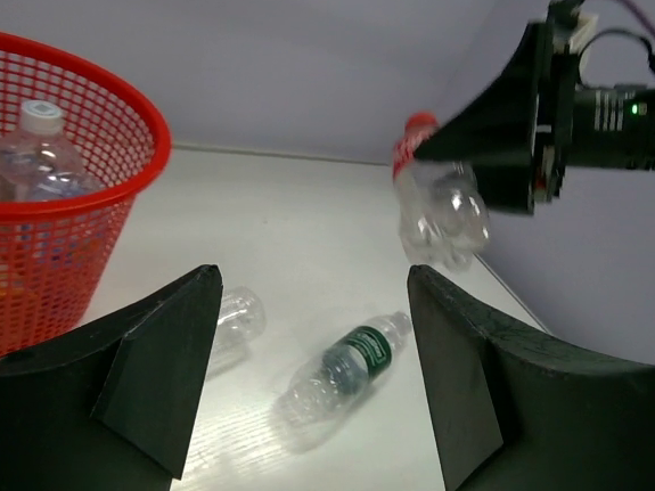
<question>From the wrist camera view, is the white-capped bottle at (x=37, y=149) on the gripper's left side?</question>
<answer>Yep.</answer>
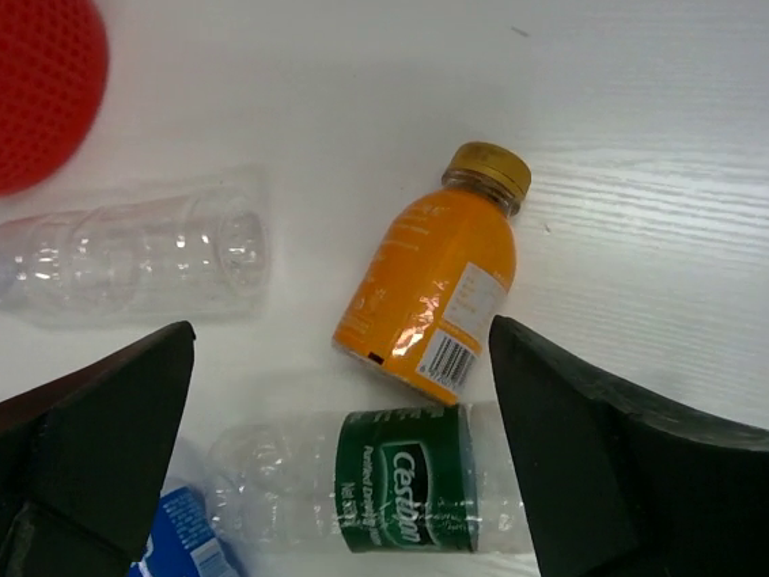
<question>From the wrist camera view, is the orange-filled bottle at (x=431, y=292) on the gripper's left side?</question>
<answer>Nope.</answer>
